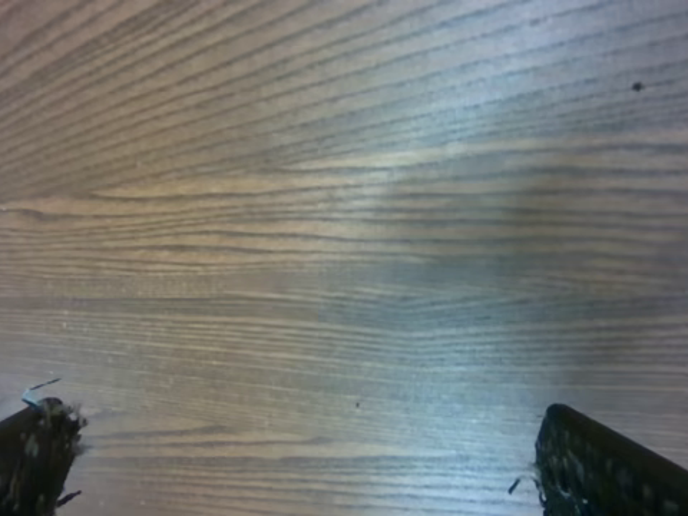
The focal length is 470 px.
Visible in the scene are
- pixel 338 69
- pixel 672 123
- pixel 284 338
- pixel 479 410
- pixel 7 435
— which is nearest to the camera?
pixel 7 435

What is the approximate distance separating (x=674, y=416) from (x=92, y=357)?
35.1cm

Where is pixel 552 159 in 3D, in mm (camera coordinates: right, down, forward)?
(88, -42, 202)

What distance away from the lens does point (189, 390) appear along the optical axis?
0.307 meters

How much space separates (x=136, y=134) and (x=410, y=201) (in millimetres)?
166

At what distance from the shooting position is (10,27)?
277mm

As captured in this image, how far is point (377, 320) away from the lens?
24.8 centimetres

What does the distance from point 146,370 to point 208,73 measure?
0.662ft

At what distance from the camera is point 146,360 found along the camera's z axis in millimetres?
313

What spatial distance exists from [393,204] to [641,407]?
145 millimetres

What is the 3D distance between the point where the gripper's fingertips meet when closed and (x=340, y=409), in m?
0.185

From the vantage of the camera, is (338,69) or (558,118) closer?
(558,118)

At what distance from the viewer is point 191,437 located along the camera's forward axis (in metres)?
0.319

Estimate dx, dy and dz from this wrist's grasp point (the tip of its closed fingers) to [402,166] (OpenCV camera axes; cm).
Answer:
(3.4, -7.8, 12.8)

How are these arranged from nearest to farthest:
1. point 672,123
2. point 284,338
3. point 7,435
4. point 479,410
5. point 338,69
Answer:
point 7,435 → point 672,123 → point 338,69 → point 479,410 → point 284,338

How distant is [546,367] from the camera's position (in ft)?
0.743

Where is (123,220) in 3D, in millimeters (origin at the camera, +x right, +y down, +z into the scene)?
(-140, -24, 287)

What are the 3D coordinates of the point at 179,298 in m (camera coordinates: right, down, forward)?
(-0.104, 0.026, 0.289)

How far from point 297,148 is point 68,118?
0.522ft

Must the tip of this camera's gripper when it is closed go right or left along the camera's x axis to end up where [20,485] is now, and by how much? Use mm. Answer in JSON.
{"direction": "left", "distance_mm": 49}

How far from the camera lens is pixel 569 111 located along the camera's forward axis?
19.6 cm

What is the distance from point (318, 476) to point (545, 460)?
22.4 centimetres

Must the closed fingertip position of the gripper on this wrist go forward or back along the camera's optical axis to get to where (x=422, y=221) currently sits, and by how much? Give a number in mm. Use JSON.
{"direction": "forward", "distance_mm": 132}

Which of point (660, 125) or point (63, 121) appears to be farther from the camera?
point (63, 121)

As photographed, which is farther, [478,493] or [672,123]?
[478,493]

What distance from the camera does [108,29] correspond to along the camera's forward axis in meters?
0.255

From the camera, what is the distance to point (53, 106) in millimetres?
281
